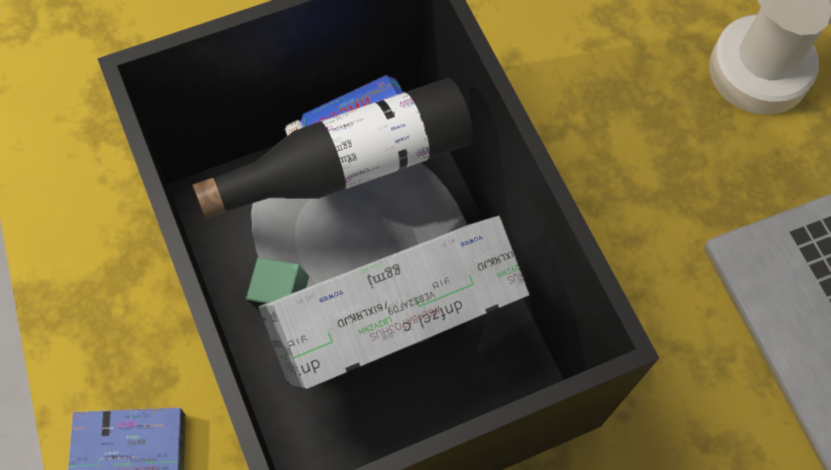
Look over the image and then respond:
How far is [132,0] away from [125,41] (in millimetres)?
53

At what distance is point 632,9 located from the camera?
44.98 inches

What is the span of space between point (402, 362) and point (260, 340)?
0.135 metres

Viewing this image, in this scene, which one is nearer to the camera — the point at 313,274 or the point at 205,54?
the point at 205,54

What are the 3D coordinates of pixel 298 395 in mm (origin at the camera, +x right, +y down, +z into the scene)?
(-108, 147, 958)

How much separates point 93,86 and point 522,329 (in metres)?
0.509

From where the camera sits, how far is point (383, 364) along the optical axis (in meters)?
0.972

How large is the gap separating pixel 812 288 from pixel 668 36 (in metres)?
0.314

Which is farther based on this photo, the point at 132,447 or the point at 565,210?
the point at 132,447

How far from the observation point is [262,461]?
28.26 inches

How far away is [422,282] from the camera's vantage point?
2.664 feet

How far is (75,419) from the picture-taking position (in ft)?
3.011

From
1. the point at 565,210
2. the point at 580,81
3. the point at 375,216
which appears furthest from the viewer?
the point at 580,81

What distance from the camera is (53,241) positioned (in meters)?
1.014

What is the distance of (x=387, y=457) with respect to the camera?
721mm

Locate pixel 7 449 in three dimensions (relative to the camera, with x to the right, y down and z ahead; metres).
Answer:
(-0.695, 0.366, 1.774)

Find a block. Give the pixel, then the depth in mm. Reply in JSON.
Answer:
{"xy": [274, 281], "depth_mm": 859}

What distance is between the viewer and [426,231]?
1.015m
